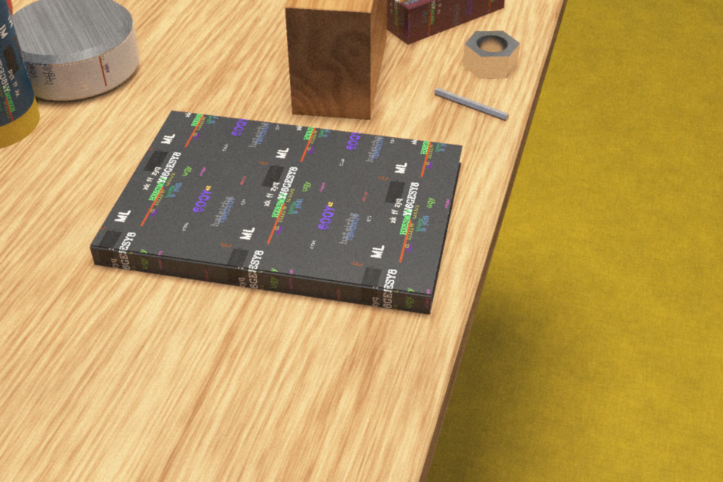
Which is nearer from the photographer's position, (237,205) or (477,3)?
(237,205)

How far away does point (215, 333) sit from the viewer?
0.456 metres

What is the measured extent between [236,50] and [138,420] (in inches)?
12.15

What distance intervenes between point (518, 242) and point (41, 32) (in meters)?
1.202

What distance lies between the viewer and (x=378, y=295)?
46.3 centimetres

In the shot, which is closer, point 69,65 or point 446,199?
point 446,199

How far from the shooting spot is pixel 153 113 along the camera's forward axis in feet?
1.937

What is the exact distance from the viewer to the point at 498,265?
164.4 centimetres

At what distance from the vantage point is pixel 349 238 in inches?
19.10

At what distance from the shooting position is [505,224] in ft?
5.652

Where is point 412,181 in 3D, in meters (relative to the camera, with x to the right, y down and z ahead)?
(0.028, -0.033, 0.519)

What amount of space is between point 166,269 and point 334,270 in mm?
88

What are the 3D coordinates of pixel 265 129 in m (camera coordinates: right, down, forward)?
(-0.057, -0.066, 0.555)

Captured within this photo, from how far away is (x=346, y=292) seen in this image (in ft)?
1.529

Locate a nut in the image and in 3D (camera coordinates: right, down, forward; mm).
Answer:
[491,54], at (84, -121, 607)

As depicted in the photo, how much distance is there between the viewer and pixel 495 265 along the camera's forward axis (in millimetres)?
1644

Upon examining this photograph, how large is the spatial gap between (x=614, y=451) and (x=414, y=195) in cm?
97.7
